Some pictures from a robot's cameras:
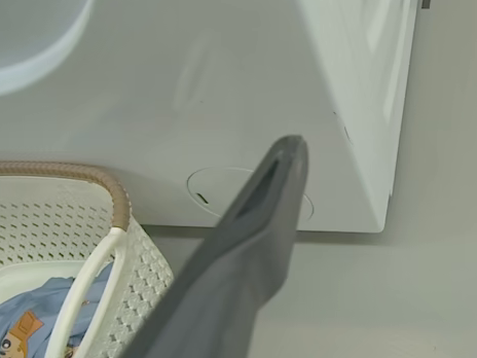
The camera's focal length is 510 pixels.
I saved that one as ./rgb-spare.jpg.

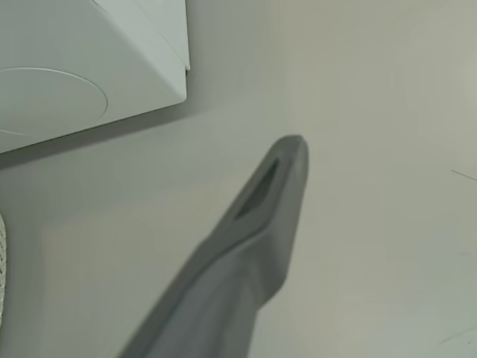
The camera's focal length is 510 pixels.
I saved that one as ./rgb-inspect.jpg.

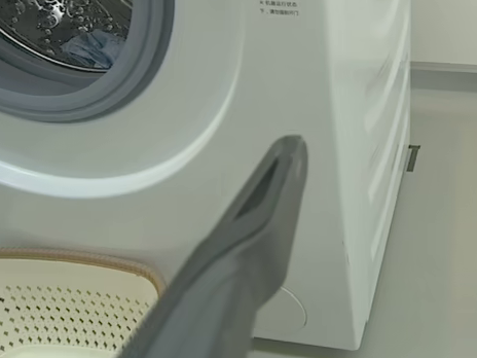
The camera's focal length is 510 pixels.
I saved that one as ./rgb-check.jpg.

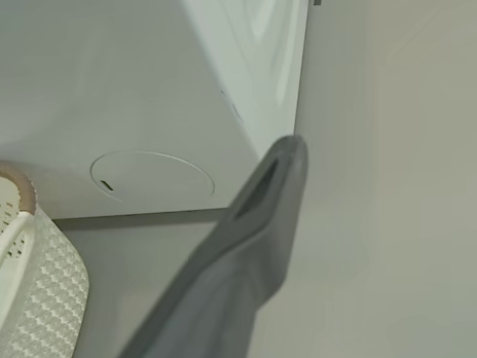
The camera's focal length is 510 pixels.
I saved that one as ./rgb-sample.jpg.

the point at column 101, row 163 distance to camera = 504 mm
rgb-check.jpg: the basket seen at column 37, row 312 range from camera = 691 mm
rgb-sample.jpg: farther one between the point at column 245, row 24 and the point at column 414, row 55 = the point at column 414, row 55
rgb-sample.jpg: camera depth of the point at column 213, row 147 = 463 mm
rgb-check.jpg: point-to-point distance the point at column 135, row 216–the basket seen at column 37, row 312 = 217 mm
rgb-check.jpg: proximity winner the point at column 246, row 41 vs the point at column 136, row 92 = the point at column 246, row 41
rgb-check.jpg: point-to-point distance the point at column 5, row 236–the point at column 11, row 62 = 198 mm
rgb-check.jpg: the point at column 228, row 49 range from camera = 407 mm
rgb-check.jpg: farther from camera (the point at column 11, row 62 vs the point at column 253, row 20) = the point at column 11, row 62
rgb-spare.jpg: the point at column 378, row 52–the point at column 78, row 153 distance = 262 mm
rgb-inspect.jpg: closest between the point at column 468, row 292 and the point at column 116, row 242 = the point at column 468, row 292
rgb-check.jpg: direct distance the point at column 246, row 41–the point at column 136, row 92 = 140 mm
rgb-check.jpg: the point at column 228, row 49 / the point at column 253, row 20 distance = 45 mm
